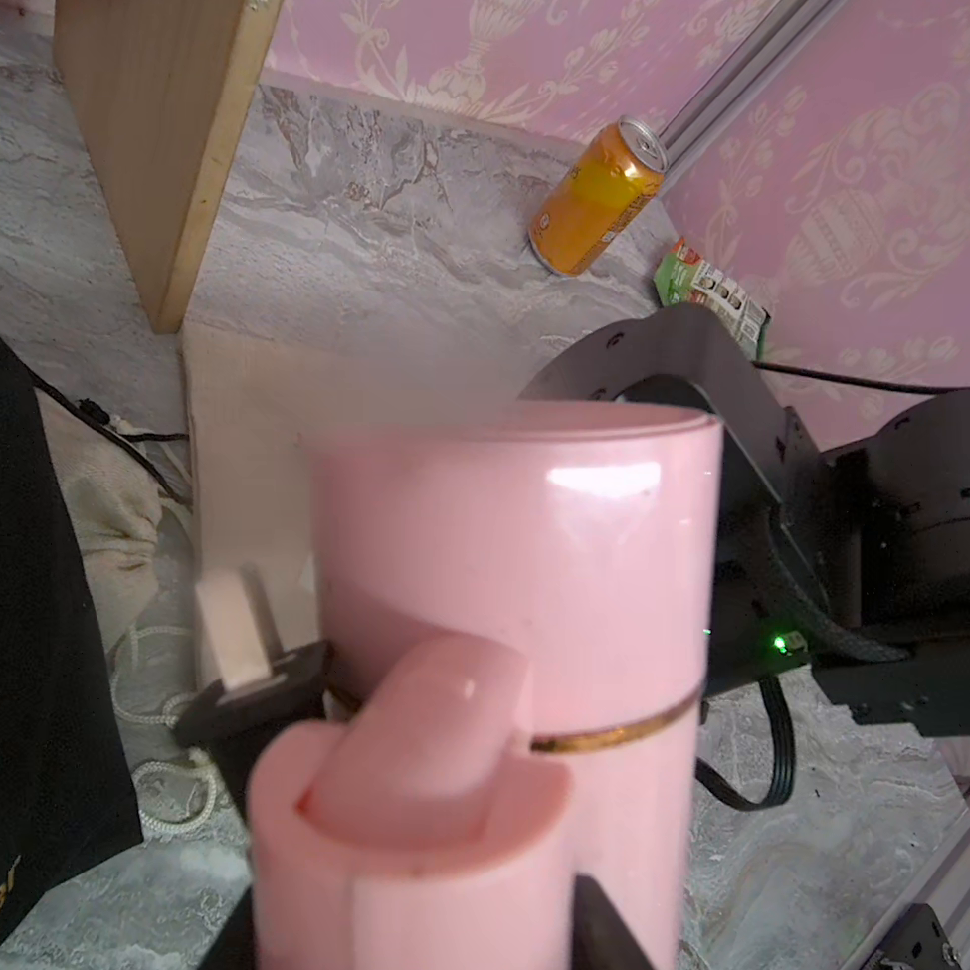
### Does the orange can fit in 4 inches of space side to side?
Yes

